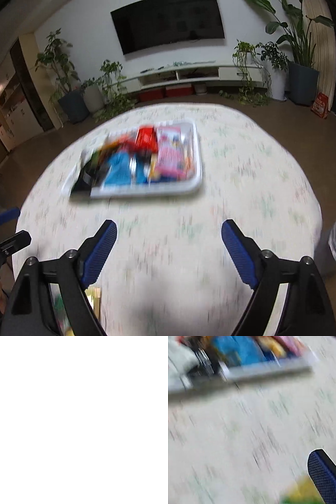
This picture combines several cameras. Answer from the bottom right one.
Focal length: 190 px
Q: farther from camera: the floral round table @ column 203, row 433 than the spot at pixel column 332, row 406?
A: No.
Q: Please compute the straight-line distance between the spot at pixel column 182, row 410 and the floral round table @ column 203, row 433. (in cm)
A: Straight line: 4.7 centimeters.
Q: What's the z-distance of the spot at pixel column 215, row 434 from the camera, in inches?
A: Somewhere near 9.3 inches.
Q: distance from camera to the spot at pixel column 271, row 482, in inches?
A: Looks like 8.3 inches.
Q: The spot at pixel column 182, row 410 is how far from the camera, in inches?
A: It's about 9.7 inches away.
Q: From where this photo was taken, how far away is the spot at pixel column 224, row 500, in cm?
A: Estimated at 18.8 centimeters.
